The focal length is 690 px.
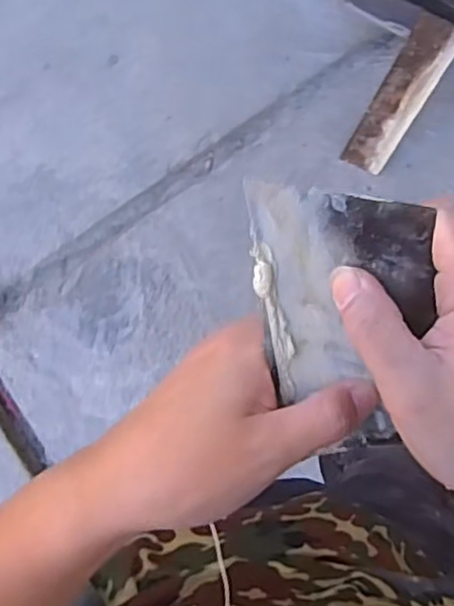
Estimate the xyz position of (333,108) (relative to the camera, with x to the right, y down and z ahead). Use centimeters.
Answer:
(21.9, -40.1, 138.4)

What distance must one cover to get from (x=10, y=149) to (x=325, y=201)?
1187mm

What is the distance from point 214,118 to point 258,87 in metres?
0.11

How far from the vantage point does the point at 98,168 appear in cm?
134.8

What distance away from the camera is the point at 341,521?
0.53m

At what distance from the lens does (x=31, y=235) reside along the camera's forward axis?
1.34 meters

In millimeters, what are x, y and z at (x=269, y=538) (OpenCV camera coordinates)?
(32, 173, 515)

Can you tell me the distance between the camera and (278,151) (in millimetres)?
1378

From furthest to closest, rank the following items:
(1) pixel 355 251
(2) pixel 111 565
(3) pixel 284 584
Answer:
1. (2) pixel 111 565
2. (3) pixel 284 584
3. (1) pixel 355 251

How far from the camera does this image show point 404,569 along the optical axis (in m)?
0.53

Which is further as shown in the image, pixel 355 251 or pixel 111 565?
pixel 111 565

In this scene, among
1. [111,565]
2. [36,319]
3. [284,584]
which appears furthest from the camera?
[36,319]

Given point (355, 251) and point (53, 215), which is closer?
point (355, 251)

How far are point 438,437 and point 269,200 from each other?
0.374ft

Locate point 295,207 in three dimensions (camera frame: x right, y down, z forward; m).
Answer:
(0.028, -0.039, 0.275)

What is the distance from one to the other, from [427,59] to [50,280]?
0.81 metres

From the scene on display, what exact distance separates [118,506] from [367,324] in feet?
0.40

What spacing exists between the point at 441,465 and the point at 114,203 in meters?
1.16

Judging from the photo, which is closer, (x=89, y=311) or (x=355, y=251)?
(x=355, y=251)

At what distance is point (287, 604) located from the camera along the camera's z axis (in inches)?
16.48

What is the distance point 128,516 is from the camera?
0.28 meters

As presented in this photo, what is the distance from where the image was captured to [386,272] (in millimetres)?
284

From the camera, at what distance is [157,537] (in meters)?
0.51
